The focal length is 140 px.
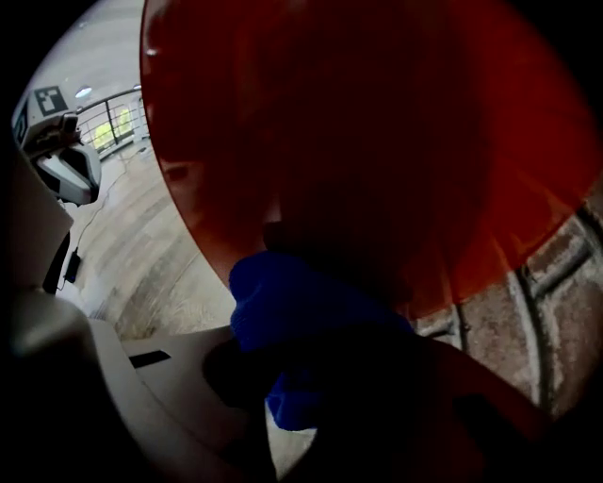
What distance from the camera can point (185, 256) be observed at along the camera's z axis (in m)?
0.29

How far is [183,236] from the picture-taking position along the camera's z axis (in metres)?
0.33

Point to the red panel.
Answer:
(358, 142)

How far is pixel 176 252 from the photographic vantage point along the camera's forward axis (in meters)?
0.29

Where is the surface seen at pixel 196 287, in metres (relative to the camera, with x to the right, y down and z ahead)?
(-0.228, 0.096, 0.254)

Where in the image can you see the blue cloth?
(301, 322)

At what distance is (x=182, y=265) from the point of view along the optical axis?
27.4cm

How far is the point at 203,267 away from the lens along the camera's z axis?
0.938 feet

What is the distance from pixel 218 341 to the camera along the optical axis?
0.07 metres

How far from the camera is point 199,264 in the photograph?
288 mm

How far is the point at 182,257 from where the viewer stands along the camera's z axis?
28.8 centimetres
